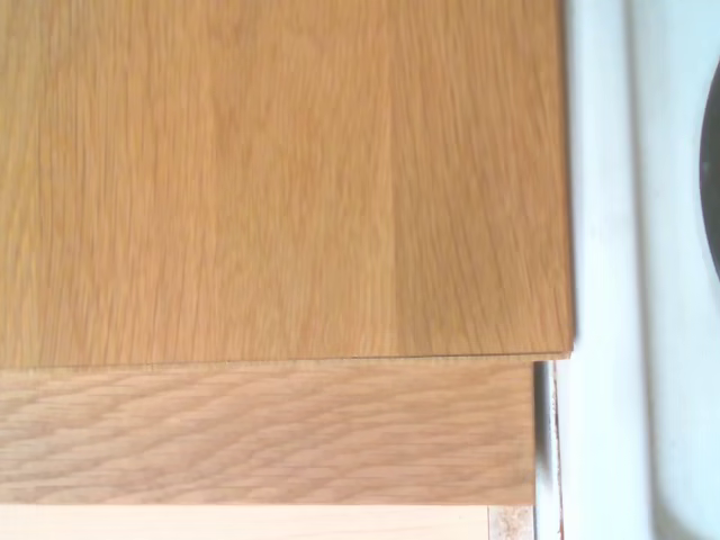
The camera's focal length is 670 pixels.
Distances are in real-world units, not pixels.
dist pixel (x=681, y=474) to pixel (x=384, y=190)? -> Around 0.119 metres.
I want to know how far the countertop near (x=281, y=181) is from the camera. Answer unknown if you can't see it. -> Around 0.196 metres.
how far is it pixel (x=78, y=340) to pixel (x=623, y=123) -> Around 0.169 metres.
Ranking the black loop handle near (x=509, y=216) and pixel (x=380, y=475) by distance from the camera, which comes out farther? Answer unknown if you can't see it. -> unknown
